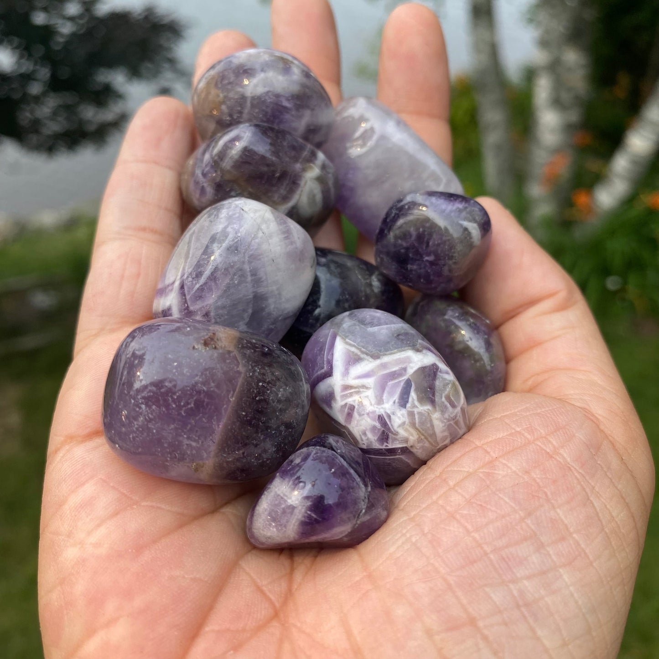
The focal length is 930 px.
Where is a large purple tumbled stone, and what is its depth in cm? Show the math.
Pixel: (204, 401)
Opposite edges: (105, 391), (306, 415)
Apparent size = sqrt((306 - 105)**2 + (415 - 391)**2) = 202 px
True size ~ 3.2 cm
Distance from the camera = focal length * true size / apparent size = 930 * 3.2 / 202 = 14.7 cm
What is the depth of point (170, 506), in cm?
14.8
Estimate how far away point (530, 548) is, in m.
0.14
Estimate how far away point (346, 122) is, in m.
0.19
